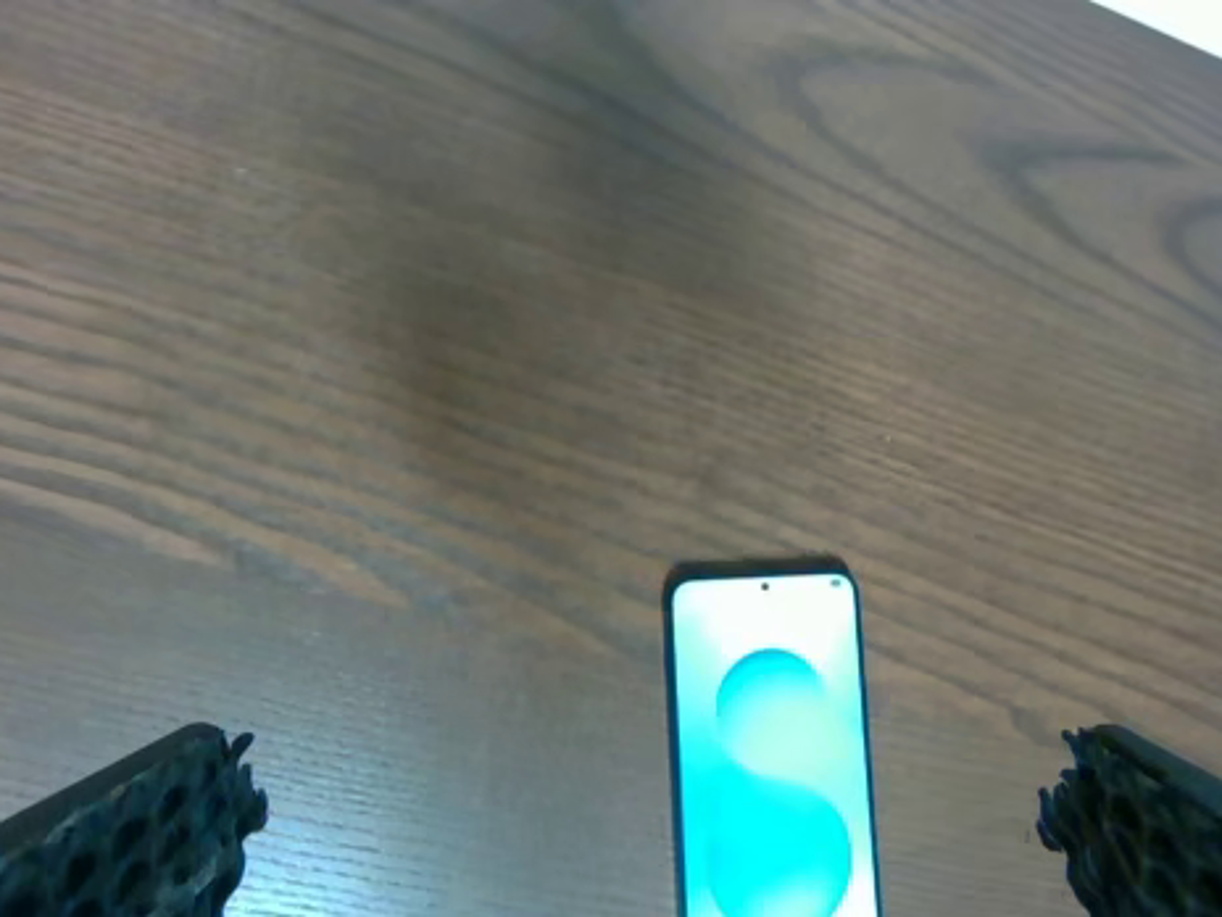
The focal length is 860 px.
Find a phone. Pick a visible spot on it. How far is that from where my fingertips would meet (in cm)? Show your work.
Where the fingertips would meet: pixel (635, 778), depth: about 9.5 cm
Phone: pixel (775, 826), depth: about 30.4 cm
Forward = object depth - fingertip depth = 30.4 - 9.5 = 20.9 cm
Right of the fingertips: about 4.8 cm
Down from the fingertips: about 9.1 cm
Total distance = sqrt(forward^2 + right^2 + down^2) = sqrt(20.9^2 + 4.8^2 + 9.1^2) = 23.3 cm
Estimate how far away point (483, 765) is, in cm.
29.3
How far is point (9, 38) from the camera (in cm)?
29.0
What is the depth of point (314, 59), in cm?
31.5
